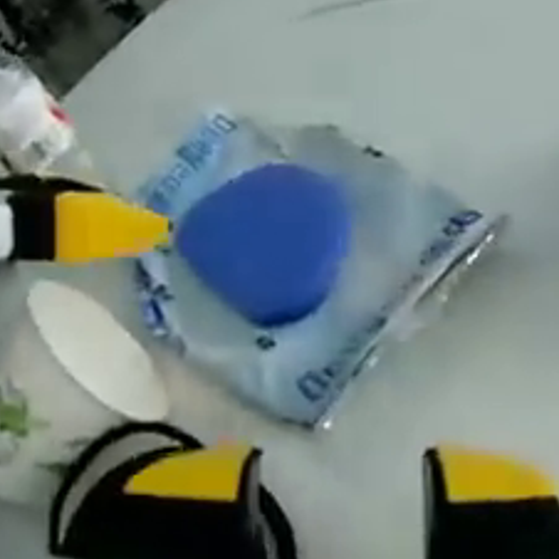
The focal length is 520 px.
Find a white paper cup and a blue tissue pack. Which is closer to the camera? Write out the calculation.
White paper cup: at (72, 377), depth ~ 15.9 cm
Blue tissue pack: at (374, 241), depth ~ 20.8 cm
Compare the depths: 15.9 < 20.8
Answer: white paper cup
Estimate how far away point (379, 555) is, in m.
0.131
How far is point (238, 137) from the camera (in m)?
0.298
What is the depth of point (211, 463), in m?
0.094
